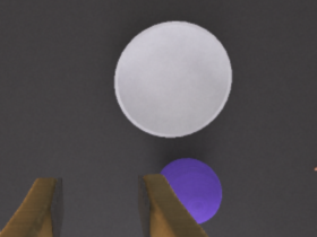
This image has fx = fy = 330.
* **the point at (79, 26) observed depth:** 32.5cm
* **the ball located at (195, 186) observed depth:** 33.0cm
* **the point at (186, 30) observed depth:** 32.7cm
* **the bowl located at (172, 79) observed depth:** 35.5cm
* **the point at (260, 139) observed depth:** 39.8cm
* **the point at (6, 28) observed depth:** 31.1cm
